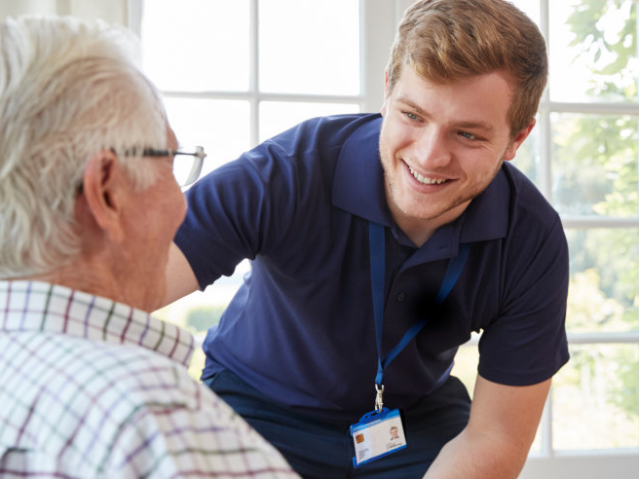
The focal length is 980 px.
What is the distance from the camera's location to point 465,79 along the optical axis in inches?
53.0

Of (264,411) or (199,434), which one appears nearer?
(199,434)

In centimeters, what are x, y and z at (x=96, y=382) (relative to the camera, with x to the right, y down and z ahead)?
(-16, 11, 74)

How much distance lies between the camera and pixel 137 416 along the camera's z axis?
72cm

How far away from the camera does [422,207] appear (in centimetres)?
144

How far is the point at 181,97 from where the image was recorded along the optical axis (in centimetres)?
231

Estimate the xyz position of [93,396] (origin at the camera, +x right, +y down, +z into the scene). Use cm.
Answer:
(-16, 12, 73)

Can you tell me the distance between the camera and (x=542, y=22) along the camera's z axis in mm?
2441

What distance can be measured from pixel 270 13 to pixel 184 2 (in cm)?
20

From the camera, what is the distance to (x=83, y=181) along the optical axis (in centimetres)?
84

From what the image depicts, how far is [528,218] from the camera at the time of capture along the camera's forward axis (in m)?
1.56

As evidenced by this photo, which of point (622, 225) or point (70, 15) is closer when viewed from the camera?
point (70, 15)

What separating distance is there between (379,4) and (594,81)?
60cm

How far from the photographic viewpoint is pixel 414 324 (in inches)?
62.1

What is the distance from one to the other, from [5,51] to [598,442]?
2.11m

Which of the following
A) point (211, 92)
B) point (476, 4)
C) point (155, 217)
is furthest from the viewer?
point (211, 92)

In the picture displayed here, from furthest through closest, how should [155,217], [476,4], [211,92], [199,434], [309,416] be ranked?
[211,92], [309,416], [476,4], [155,217], [199,434]

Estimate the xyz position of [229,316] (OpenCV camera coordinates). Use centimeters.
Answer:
(-16, 14, 178)

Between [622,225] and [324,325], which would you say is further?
[622,225]

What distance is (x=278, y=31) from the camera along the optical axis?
7.70ft

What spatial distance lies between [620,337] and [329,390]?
3.82 feet

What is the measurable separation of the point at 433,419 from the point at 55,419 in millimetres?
1068

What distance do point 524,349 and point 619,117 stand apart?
116 cm
